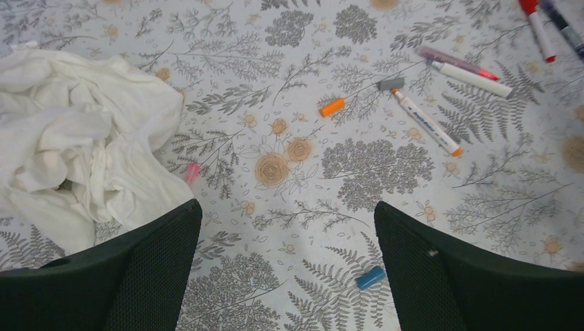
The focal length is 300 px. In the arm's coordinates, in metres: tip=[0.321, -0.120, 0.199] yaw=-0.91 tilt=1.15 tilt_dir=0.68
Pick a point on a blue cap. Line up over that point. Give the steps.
Blue cap: at (370, 277)
Where the gripper would land: (295, 232)
Gap right in the image ~ 0.081 m
Gap up in the image ~ -0.048 m
Image right, in the arm's axes = (cos(yaw), sin(yaw)) = (cos(-0.91), sin(-0.91)) = (0.614, -0.790)
Image up, in the arm's axes = (-sin(yaw), cos(yaw)) = (0.790, 0.614)
Move = gap right * image right + gap up * image up = 0.081 * (0.614, -0.790) + (-0.048) * (0.790, 0.614) = (0.012, -0.093) m
Goal = tip + move = (0.321, -0.120) + (0.012, -0.093) = (0.333, -0.213) m
Length of the move = sqrt(0.012**2 + (-0.093)**2) = 0.094 m
Lined up before the move (within 0.02 m)? 0.094 >= 0.02, so no
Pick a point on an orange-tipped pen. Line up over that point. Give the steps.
Orange-tipped pen: at (427, 124)
Where the gripper would land: (295, 232)
Gap right in the image ~ 0.158 m
Gap up in the image ~ 0.127 m
Image right, in the arm's axes = (cos(yaw), sin(yaw)) = (cos(-0.91), sin(-0.91)) = (0.614, -0.790)
Image up, in the arm's axes = (-sin(yaw), cos(yaw)) = (0.790, 0.614)
Move = gap right * image right + gap up * image up = 0.158 * (0.614, -0.790) + 0.127 * (0.790, 0.614) = (0.197, -0.047) m
Goal = tip + move = (0.321, -0.120) + (0.197, -0.047) = (0.518, -0.167) m
Length of the move = sqrt(0.197**2 + (-0.047)**2) = 0.203 m
Lined up before the move (within 0.02 m)? 0.203 >= 0.02, so no
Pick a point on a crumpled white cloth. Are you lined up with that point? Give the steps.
Crumpled white cloth: at (82, 152)
Where the gripper would land: (295, 232)
Gap right in the image ~ -0.211 m
Gap up in the image ~ 0.072 m
Image right, in the arm's axes = (cos(yaw), sin(yaw)) = (cos(-0.91), sin(-0.91)) = (0.614, -0.790)
Image up, in the arm's axes = (-sin(yaw), cos(yaw)) = (0.790, 0.614)
Move = gap right * image right + gap up * image up = -0.211 * (0.614, -0.790) + 0.072 * (0.790, 0.614) = (-0.073, 0.211) m
Goal = tip + move = (0.321, -0.120) + (-0.073, 0.211) = (0.248, 0.091) m
Length of the move = sqrt((-0.073)**2 + 0.211**2) = 0.223 m
Lined up (within 0.02 m)? 0.223 >= 0.02, so no
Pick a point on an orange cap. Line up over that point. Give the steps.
Orange cap: at (331, 107)
Where the gripper would land: (295, 232)
Gap right in the image ~ 0.043 m
Gap up in the image ~ 0.149 m
Image right, in the arm's axes = (cos(yaw), sin(yaw)) = (cos(-0.91), sin(-0.91)) = (0.614, -0.790)
Image up, in the arm's axes = (-sin(yaw), cos(yaw)) = (0.790, 0.614)
Move = gap right * image right + gap up * image up = 0.043 * (0.614, -0.790) + 0.149 * (0.790, 0.614) = (0.144, 0.058) m
Goal = tip + move = (0.321, -0.120) + (0.144, 0.058) = (0.465, -0.062) m
Length of the move = sqrt(0.144**2 + 0.058**2) = 0.155 m
Lined up before the move (within 0.02 m)? 0.155 >= 0.02, so no
